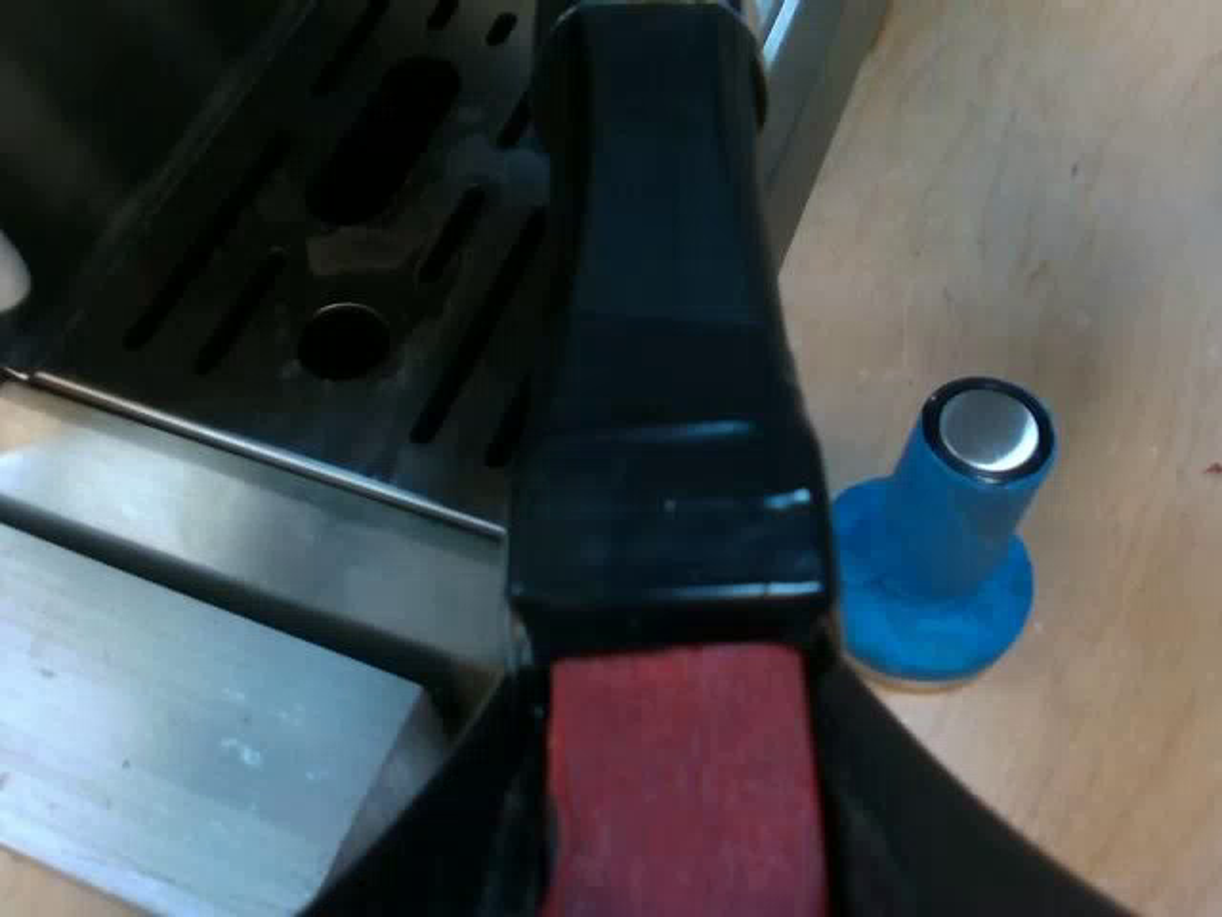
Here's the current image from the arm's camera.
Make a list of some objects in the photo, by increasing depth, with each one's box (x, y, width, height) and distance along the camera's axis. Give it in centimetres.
- blue coffee tamper: [832, 378, 224, 306]; 23.8 cm
- silver espresso machine: [0, 0, 886, 915]; 24.8 cm

